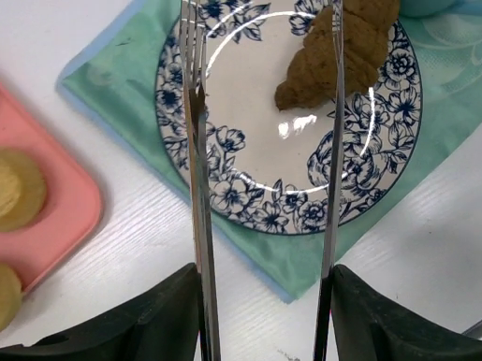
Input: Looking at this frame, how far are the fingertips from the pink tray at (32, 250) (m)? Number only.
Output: 0.260
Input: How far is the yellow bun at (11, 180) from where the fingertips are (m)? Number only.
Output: 0.234
